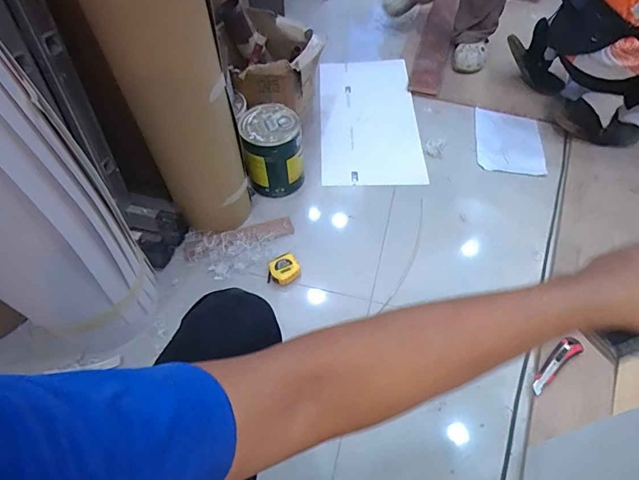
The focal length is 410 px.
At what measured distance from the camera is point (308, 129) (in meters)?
1.28

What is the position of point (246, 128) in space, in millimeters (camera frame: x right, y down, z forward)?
(-188, -289, 1069)

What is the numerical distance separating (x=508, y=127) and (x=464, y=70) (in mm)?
269

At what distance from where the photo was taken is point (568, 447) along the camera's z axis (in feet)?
2.09

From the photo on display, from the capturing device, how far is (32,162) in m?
0.56

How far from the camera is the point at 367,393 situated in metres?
0.31

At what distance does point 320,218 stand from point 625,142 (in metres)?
0.96

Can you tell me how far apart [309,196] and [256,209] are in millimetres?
156

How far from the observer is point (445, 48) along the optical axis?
149.3cm

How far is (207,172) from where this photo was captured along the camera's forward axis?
1110 millimetres

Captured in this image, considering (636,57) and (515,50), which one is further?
(515,50)

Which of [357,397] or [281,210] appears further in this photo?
[281,210]

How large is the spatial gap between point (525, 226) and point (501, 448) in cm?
63.8

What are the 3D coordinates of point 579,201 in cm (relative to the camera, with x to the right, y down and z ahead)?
(74.0, -11.0, 114.6)

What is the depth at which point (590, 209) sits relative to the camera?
44.66 inches

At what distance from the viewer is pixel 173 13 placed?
2.456ft

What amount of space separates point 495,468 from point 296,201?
0.79m

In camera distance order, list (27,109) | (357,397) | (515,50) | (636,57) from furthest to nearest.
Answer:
(515,50) > (636,57) > (27,109) > (357,397)

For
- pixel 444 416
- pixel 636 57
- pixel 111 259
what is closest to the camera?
pixel 111 259

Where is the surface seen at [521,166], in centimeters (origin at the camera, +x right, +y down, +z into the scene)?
(61.5, -22.2, 122.9)

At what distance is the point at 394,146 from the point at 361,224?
29.8cm

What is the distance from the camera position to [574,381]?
856mm
